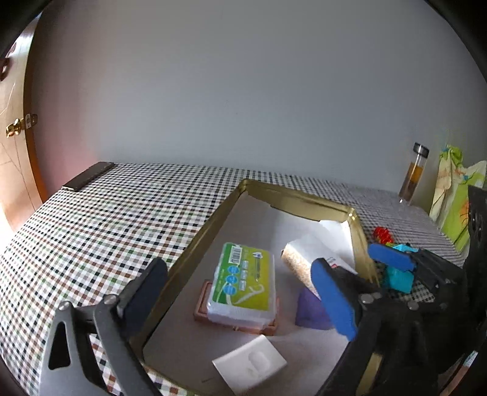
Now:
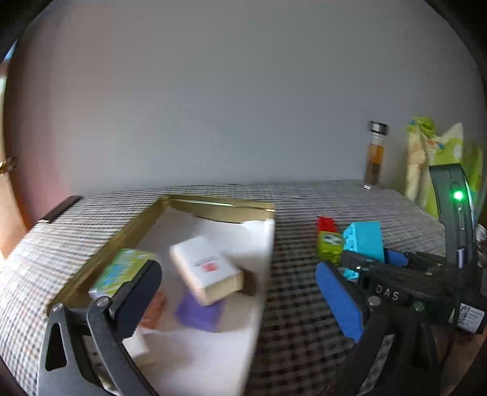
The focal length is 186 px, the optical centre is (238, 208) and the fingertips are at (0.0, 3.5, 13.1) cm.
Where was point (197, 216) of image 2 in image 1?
[274, 207]
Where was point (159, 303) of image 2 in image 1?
[279, 307]
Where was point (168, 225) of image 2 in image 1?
[247, 214]
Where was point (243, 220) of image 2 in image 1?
[321, 219]
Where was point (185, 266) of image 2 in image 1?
[305, 266]
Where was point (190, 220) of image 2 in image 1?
[270, 211]
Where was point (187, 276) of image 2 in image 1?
[309, 276]
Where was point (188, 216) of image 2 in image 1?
[266, 206]
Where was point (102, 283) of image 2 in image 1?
[219, 292]
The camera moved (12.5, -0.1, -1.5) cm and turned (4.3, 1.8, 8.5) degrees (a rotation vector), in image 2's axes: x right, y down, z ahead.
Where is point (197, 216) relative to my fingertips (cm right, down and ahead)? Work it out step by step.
Same point in image 1: (274, 207)
Lens distortion: small
Corrected for the turn = (274, 207) rotated by (-4.3, -1.8, -8.5) degrees = (269, 216)
Shift in x = 269 - 197 = 72 px
Pixels from centre = 269 - 238 = 31 px
Depth = (focal length * move right - pixels from centre * move ahead) / shift = (186 * 12.5 - 31 * (-1.5)) / 72 = (2325 - (-46.5)) / 72 = 2371.5 / 72 = 32.9 cm
Right of the camera ~ -7.4 cm
Down from the camera ~ 1.6 cm
From the fingertips = (right, down, depth) - fingertips = (-7.4, 1.6, 32.9) - (0.0, 3.5, 13.1) = (-7.4, -1.9, 19.8) cm
Between the fingers? no
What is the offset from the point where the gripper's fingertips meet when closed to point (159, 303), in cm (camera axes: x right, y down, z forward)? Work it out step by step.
Same point in image 1: (279, 307)
Lens distortion: too large to triangulate
Depth by eye ~ 15.7 cm
Right of the camera ~ -7.8 cm
Down from the camera ~ 9.6 cm
From the fingertips = (right, down, depth) - fingertips = (-7.8, 9.6, 15.7) - (0.0, 3.5, 13.1) = (-7.8, 6.1, 2.6) cm
Between the fingers? no
